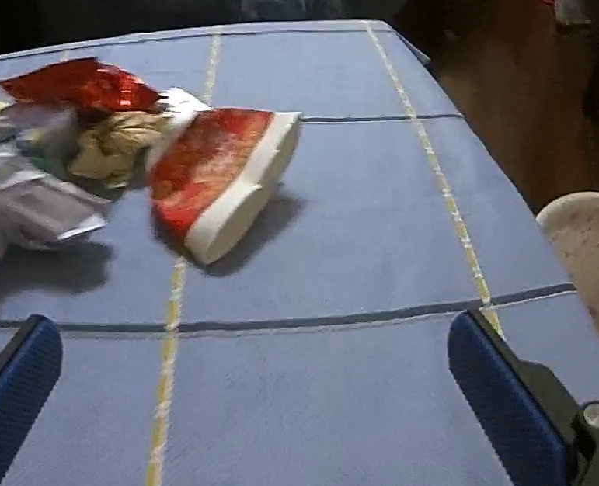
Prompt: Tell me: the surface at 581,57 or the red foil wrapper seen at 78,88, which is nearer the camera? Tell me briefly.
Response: I'd say the red foil wrapper seen at 78,88.

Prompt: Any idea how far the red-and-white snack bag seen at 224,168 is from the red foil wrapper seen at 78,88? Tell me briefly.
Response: It comes to 11.0 centimeters.

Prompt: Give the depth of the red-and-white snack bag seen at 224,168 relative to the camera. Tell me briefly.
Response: Roughly 25.6 centimeters from the viewpoint.

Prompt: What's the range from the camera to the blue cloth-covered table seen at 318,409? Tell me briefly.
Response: Looks like 19.4 centimeters.

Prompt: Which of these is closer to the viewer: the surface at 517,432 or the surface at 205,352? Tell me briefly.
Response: The surface at 517,432 is closer.

